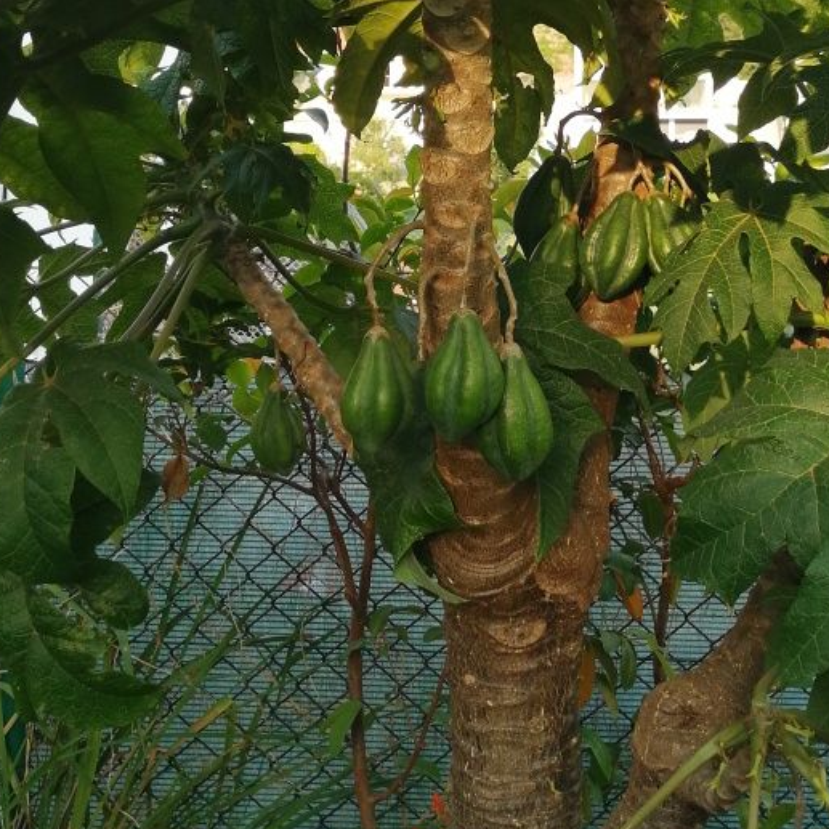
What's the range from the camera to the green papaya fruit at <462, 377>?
About 205 cm.
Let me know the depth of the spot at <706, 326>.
Maybe 222 cm.
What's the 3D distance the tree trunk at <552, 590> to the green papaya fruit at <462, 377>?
They're about 28 cm apart.
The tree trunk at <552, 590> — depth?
Looks like 224 cm.
